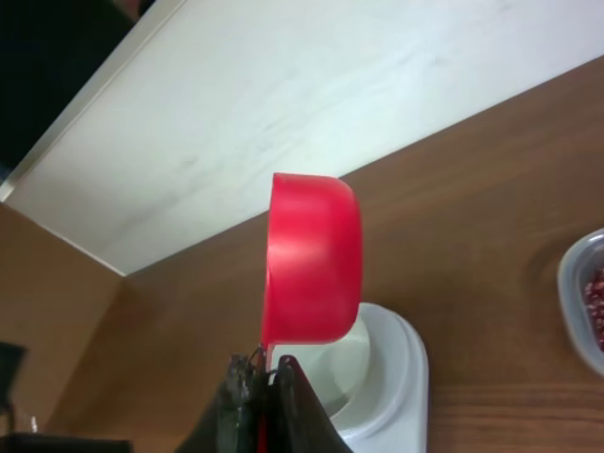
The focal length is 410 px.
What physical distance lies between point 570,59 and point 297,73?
343 millimetres

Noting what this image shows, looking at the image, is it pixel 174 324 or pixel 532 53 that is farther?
pixel 174 324

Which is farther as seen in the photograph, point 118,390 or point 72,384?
point 72,384

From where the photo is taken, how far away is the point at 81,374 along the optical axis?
2.967 feet

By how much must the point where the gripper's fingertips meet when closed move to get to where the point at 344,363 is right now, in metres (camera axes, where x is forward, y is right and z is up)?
(0.319, 0.049, -0.102)

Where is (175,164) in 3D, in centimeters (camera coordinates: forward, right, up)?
(76.8, -24.4, 12.0)

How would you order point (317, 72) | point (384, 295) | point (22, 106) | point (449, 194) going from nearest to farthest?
point (384, 295) < point (449, 194) < point (317, 72) < point (22, 106)

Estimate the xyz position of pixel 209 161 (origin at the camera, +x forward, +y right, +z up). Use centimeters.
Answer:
(75.0, -17.3, 12.1)

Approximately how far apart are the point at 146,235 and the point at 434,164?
0.687m

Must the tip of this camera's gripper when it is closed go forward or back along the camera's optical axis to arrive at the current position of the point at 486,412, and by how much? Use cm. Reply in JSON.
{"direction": "forward", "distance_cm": 25.3}

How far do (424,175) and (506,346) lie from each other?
0.275m

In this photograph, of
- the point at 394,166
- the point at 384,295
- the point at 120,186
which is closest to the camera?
the point at 384,295

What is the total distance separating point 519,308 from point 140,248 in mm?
875

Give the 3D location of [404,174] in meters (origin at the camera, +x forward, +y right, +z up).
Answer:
(0.612, 0.149, 0.077)

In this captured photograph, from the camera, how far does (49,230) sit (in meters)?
1.026

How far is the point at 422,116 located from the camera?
61.2 cm

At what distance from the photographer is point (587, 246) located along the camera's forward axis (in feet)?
0.993

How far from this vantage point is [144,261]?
1.056m

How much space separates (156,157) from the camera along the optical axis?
76.5cm

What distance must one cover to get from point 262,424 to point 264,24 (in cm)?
56.4

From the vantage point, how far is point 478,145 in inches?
21.72

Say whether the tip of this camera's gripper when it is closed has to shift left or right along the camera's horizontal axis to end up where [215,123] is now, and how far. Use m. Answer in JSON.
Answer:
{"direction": "left", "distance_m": 0.139}

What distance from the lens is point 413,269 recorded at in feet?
1.605

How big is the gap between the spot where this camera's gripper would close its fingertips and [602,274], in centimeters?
30.4

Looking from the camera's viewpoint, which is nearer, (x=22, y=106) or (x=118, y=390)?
(x=118, y=390)

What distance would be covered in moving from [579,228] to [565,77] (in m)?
0.239

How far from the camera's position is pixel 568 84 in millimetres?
518
